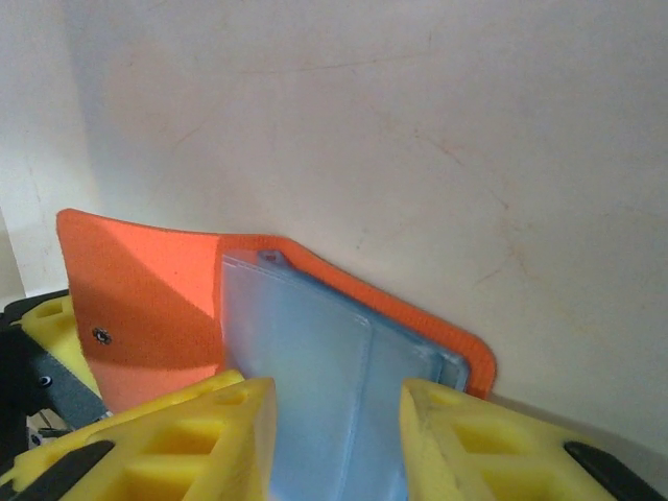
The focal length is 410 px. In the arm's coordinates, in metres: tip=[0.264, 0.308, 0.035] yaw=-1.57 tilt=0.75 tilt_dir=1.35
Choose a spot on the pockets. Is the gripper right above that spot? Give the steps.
Pockets: at (313, 344)
Going straight down, the gripper lands at: (379, 367)
Gap right in the picture ≈ -0.022 m
Gap up in the picture ≈ -0.001 m
Picture right, in the arm's axes = (cos(yaw), sin(yaw)) = (cos(-1.57), sin(-1.57)) = (0.001, -1.000)
Picture up, in the arm's axes = (-sin(yaw), cos(yaw)) = (1.000, 0.001)
Move = gap right · picture right + gap up · picture up = -0.022 · (0.001, -1.000) + (-0.001) · (1.000, 0.001) = (-0.001, 0.022) m
Target = tip + move = (0.264, 0.308) + (-0.001, 0.022) = (0.263, 0.330) m
Length of the move = √((-0.001)² + 0.022²) = 0.022 m
Lined up (within 0.02 m)? 0.022 ≥ 0.02, so no
